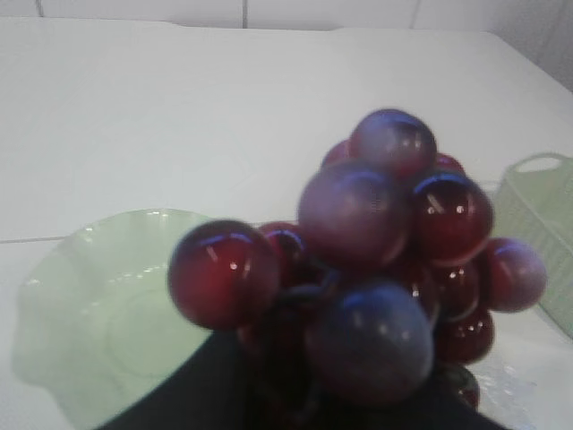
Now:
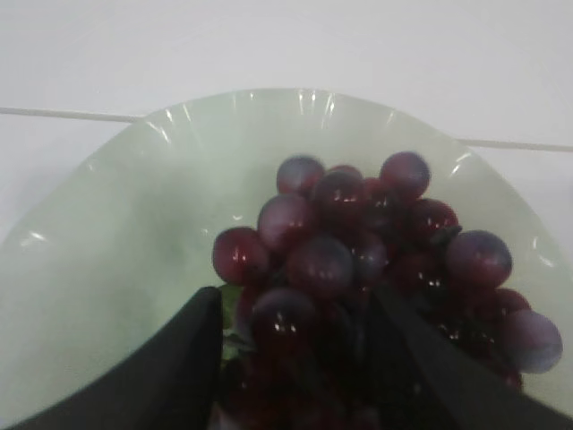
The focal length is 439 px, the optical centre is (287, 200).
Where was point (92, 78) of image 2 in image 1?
[36, 224]
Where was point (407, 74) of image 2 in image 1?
[213, 199]
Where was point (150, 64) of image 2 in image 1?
[69, 213]
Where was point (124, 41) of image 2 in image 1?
[53, 203]
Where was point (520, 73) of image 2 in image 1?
[272, 190]
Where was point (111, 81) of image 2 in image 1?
[47, 224]
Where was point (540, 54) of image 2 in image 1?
[283, 179]
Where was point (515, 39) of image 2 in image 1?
[271, 174]
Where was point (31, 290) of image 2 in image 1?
[27, 311]
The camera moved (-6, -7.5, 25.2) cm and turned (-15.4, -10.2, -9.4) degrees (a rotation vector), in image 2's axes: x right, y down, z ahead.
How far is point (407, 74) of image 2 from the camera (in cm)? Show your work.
In image 1: (213, 199)
Lens distortion: small
With the camera's turn undone = (213, 199) rotated by (15.4, 10.2, 9.4) degrees = (302, 73)
Parallax in x = 302 − 407 = -105 px
Pixels from centre = 302 − 287 = 15 px
Depth = (focal length × move right − pixels from centre × move ahead) / parallax = (439 × (-6) − 15 × 25.2) / (-105) = (-2634 − 378) / (-105) = -3012 / (-105) = 28.7 cm
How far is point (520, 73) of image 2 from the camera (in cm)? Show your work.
In image 1: (272, 190)
Lens distortion: small
With the camera's turn undone = (272, 190) rotated by (15.4, 10.2, 9.4) degrees = (364, 72)
Parallax in x = 364 − 520 = -156 px
Pixels from centre = 364 − 287 = 77 px
Depth = (focal length × move right − pixels from centre × move ahead) / parallax = (439 × (-6) − 77 × 25.2) / (-156) = (-2634 − 1940.4) / (-156) = -4574.4 / (-156) = 29.3 cm
